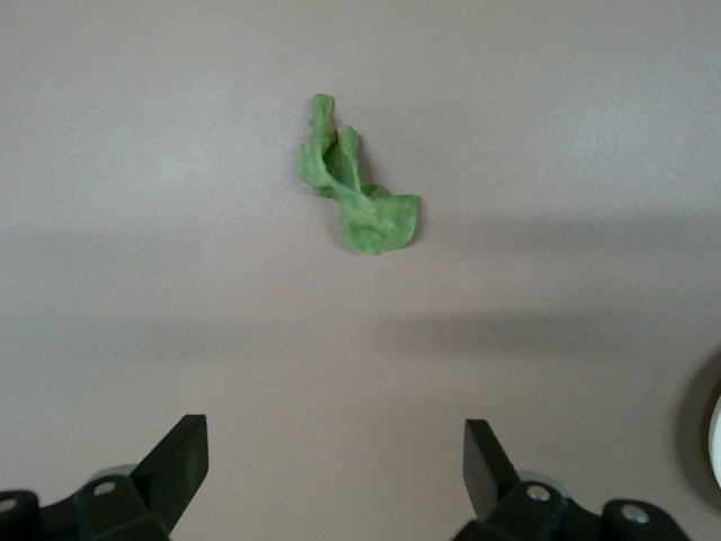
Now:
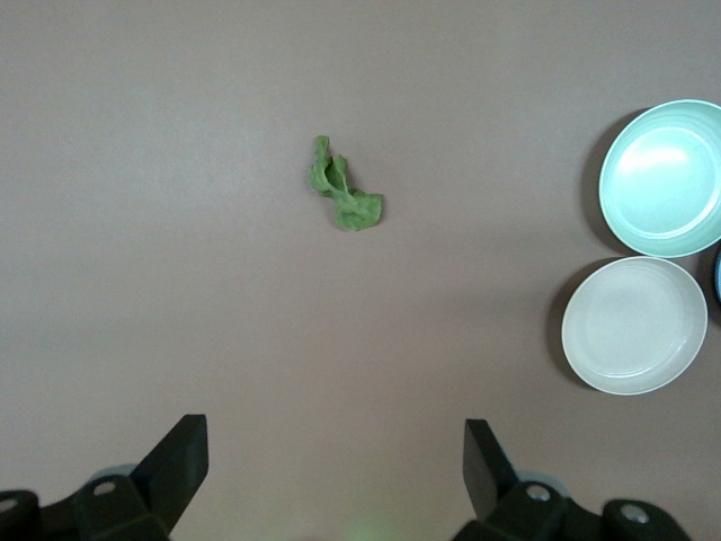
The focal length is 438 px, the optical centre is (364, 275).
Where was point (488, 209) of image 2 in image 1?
[595, 226]
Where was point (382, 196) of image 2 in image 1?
[419, 200]
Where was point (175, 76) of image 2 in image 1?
out of view
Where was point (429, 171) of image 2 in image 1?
[500, 161]
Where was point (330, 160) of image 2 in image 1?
[334, 136]
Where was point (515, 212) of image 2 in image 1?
[640, 234]
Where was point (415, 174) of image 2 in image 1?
[475, 164]
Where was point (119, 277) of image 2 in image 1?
[9, 309]
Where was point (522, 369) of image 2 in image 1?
[630, 483]
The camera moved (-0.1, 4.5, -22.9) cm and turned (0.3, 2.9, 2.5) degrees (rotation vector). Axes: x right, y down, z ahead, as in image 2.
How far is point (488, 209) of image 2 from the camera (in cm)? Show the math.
Same point in image 1: (595, 226)
Lens distortion: small
With the camera's turn undone = (595, 226) rotated by (-0.3, -2.9, -2.5) degrees = (565, 220)
Parallax in x = 565 - 488 = 77 px
Pixels from centre = 565 - 364 = 201 px
Depth = (focal length * move right - pixels from centre * move ahead) / parallax = (438 * (-0.1) - 201 * (-22.9)) / 77 = (-43.8 - (-4602.9)) / 77 = 4559.1 / 77 = 59.2 cm
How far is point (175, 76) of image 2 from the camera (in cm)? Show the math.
Same point in image 1: out of view, so can't triangulate
Estimated depth ~ 55.9 cm
